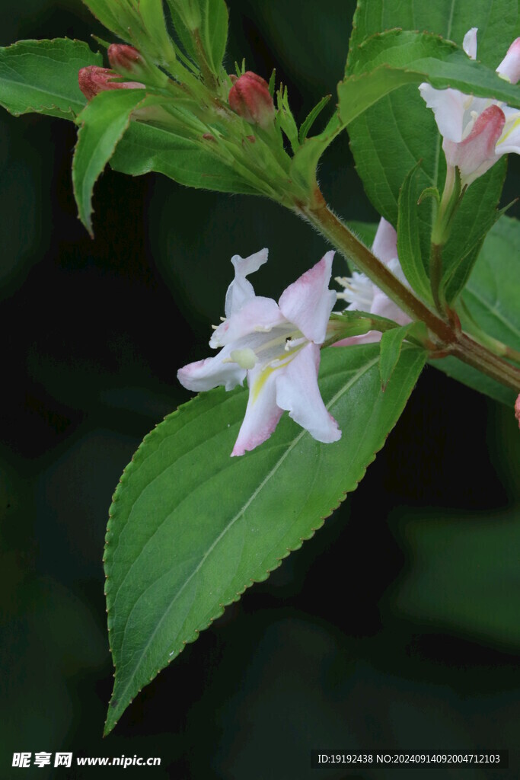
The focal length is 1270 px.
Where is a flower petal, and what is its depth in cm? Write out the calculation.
Pixel: (305, 395)
Endpoints: (294, 357), (320, 441)
Size in the image = √((320 − 294)² + (441 − 357)²) = 88 px
Real size ≈ 1.3 cm
Distance from the camera = focal length × real size ÷ size in the image = 1270 × 1.3 ÷ 88 = 18.8 cm
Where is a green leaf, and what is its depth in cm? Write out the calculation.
Pixel: (249, 510)
Endpoints: (105, 725), (411, 348)
Size in the image = √((411 − 105)² + (725 − 348)²) = 486 px
Real size ≈ 8.2 cm
Distance from the camera = focal length × real size ÷ size in the image = 1270 × 8.2 ÷ 486 = 21.4 cm
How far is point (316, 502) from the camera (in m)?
0.21
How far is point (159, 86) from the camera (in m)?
0.18
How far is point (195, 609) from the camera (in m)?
0.21
